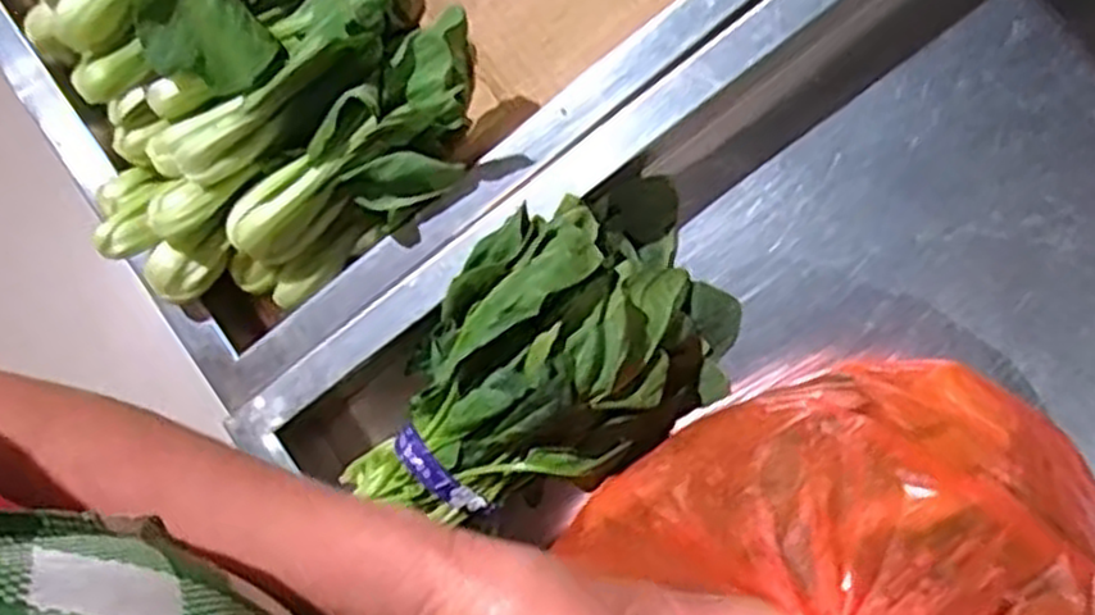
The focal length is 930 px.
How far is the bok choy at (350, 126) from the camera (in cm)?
54.4
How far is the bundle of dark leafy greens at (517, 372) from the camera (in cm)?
54.3
